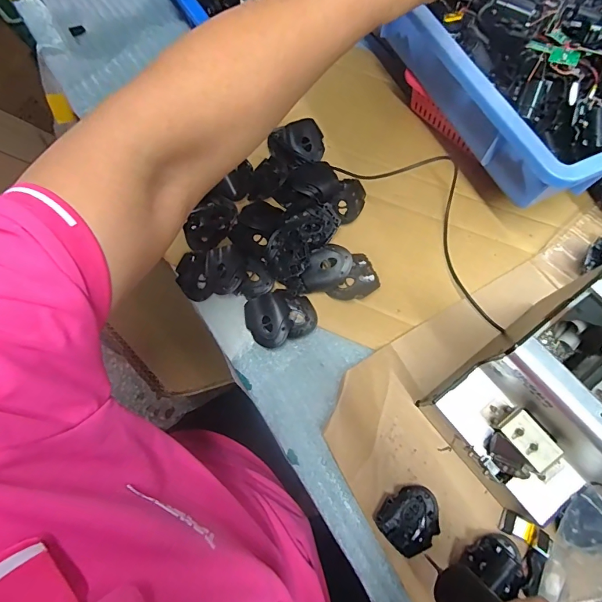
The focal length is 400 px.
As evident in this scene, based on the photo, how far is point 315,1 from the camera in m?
0.254

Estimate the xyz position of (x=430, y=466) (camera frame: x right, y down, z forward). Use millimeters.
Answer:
(132, 169, 404)

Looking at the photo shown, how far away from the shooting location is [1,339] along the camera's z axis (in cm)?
17.4

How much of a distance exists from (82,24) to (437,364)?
698 millimetres

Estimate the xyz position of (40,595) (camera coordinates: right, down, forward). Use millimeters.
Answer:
(-111, 126, 169)

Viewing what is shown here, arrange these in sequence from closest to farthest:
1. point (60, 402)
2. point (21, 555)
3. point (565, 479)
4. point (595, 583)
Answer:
1. point (21, 555)
2. point (60, 402)
3. point (565, 479)
4. point (595, 583)

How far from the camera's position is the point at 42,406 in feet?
0.618

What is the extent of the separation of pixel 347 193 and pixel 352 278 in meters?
0.113

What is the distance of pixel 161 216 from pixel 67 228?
0.200ft

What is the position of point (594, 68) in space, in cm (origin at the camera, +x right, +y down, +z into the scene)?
(29.9, -23.7, 40.3)

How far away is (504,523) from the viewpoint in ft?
1.246

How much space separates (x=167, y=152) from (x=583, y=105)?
40.0 cm

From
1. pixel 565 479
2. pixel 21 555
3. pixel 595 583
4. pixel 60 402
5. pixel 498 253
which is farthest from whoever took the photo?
pixel 498 253

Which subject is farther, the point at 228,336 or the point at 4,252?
the point at 228,336

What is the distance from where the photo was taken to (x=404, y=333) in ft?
1.451

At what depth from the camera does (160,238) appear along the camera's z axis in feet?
0.831

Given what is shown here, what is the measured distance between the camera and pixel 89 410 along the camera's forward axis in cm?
21.2

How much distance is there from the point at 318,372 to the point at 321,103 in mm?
363

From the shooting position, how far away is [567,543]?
37.0 centimetres

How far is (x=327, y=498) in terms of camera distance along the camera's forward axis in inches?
15.89

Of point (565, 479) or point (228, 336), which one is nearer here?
point (565, 479)

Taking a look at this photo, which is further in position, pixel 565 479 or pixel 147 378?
pixel 147 378

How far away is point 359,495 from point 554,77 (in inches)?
17.68
